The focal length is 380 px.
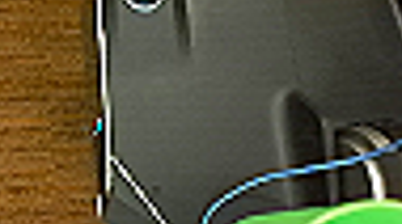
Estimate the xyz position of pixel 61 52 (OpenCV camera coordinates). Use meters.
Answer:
(-0.264, -0.112, 0.710)

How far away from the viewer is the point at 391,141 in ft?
1.277

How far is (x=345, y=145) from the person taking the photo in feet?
1.316

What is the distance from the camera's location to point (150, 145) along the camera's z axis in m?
0.414

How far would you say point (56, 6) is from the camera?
0.726 metres

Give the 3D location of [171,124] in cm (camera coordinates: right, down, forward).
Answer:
(-3.4, 1.4, 42.6)

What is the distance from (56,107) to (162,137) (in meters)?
0.351

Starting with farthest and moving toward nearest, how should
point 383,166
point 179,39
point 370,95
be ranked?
1. point 370,95
2. point 179,39
3. point 383,166

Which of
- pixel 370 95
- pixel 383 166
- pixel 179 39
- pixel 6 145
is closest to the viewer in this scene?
pixel 383 166

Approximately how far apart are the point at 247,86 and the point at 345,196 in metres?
0.157

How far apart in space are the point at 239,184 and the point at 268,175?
0.033 m

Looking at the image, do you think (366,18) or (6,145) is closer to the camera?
(366,18)

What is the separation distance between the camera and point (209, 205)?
40.7 centimetres

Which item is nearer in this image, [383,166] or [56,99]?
[383,166]

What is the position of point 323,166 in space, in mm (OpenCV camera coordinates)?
(122, 56, 399)

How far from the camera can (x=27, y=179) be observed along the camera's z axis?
0.663 m

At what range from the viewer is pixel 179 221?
39.7cm

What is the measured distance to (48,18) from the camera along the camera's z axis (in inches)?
28.26

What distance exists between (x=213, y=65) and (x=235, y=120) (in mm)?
70

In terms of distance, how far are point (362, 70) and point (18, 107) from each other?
55.8 centimetres

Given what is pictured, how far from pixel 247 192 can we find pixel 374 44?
0.285 meters

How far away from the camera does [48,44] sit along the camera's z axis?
70.9cm

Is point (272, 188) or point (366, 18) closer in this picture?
point (272, 188)
